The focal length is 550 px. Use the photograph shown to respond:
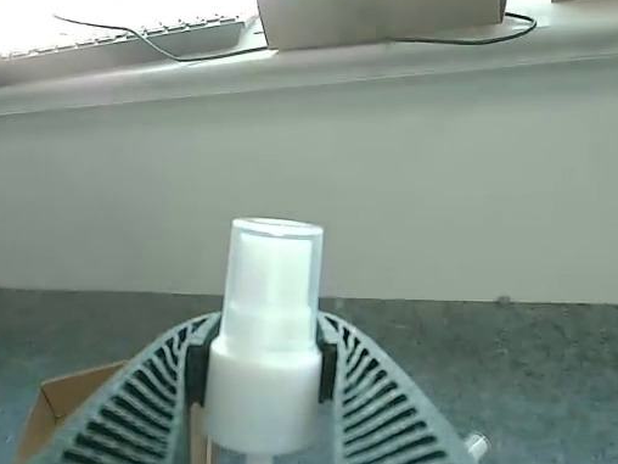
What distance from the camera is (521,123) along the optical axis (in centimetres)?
43.8

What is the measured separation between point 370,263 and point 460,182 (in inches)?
4.98

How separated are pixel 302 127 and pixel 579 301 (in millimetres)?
300

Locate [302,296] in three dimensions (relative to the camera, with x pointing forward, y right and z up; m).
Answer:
(0.117, -0.001, -0.014)

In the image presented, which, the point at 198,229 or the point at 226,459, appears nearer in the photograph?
the point at 226,459

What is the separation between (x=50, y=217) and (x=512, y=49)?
52.2 centimetres

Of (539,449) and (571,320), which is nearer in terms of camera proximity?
(539,449)

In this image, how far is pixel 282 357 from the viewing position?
11.3cm

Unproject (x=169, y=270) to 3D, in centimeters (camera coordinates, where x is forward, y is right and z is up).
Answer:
(63.2, -16.2, -4.5)

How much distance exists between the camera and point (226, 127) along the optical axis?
507mm

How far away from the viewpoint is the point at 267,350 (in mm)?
113

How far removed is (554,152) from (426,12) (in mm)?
159

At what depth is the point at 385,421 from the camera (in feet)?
0.30

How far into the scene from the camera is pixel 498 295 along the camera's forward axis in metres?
0.53

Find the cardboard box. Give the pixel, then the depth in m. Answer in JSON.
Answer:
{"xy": [48, 417], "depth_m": 0.489}

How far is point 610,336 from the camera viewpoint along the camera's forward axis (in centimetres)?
47.4

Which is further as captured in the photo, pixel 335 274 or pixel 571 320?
pixel 335 274

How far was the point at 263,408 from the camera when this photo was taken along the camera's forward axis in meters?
0.11
